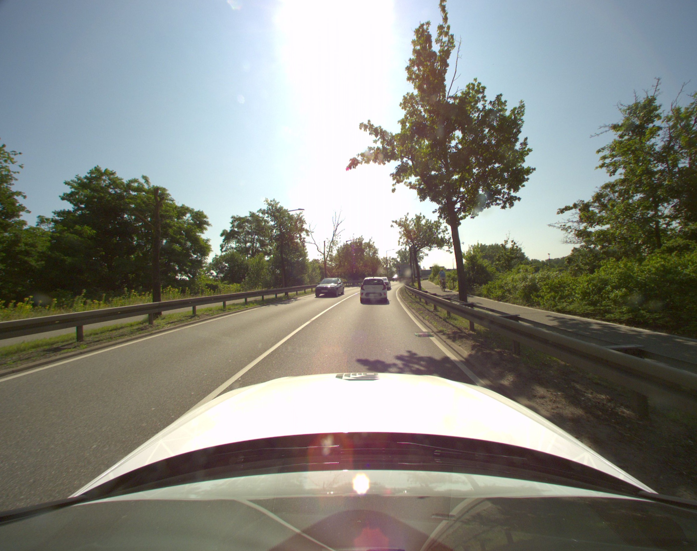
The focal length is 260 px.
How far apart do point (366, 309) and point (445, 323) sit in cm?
507

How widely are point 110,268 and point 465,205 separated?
27.5 meters

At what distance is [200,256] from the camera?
2600 cm

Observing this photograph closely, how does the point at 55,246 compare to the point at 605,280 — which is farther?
the point at 55,246

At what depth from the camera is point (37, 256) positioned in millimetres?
15639

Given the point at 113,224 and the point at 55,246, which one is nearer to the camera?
the point at 55,246

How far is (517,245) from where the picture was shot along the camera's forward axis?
22.3 meters

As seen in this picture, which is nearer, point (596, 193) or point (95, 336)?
point (95, 336)

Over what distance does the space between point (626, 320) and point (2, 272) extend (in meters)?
27.3

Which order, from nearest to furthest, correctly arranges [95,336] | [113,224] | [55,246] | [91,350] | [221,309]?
[91,350]
[95,336]
[221,309]
[55,246]
[113,224]

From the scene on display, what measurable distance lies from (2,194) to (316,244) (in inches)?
927

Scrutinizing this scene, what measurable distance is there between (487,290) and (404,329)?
28.7ft

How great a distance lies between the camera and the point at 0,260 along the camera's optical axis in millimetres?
13767

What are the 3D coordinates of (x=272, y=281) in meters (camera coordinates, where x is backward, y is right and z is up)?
(-35.34, -10.95, -1.05)

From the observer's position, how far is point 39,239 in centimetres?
1602

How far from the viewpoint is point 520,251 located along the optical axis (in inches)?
829

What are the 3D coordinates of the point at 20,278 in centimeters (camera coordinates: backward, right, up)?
(-1496, -1910, -25)

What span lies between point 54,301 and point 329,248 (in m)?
23.6

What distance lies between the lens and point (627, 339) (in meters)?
4.97

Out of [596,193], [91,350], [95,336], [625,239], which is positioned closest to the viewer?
[91,350]

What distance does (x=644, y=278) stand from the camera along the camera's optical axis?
6034mm

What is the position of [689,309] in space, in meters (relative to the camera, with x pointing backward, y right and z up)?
(-5.12, 6.61, -0.69)

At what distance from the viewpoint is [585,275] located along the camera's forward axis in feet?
26.4
